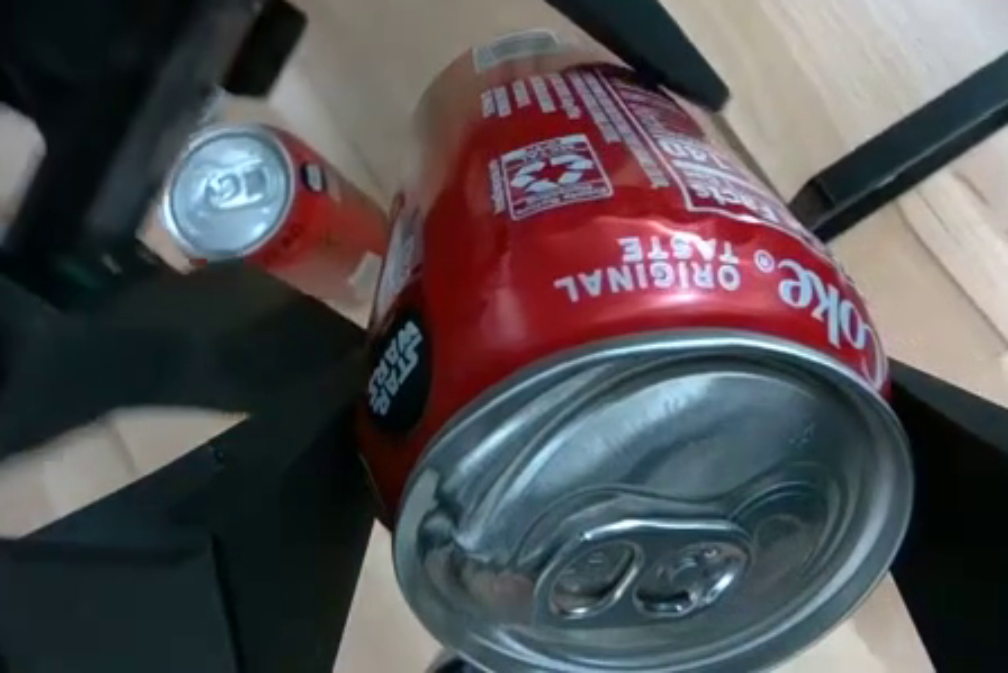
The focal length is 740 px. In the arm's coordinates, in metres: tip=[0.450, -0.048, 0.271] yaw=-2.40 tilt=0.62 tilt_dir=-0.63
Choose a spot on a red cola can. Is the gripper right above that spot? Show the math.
Red cola can: at (635, 444)
Spot straight below the gripper: (634, 387)
Error right in the image ≈ 0.002 m
Error up in the image ≈ -0.008 m
Image right, in the arm's axes = (cos(yaw), sin(yaw)) = (cos(-2.40), sin(-2.40)) = (-0.737, -0.675)
Image up, in the arm's axes = (-sin(yaw), cos(yaw)) = (0.675, -0.737)
Move = error right × image right + error up × image up = 0.002 × (-0.737, -0.675) + (-0.008) × (0.675, -0.737) = (-0.007, 0.005) m
Goal = tip + move = (0.450, -0.048) + (-0.007, 0.005) = (0.443, -0.043) m
Length of the move = √((-0.007)² + 0.005²) = 0.009 m
Lined up (within 0.02 m)? 0.009 < 0.02, so yes
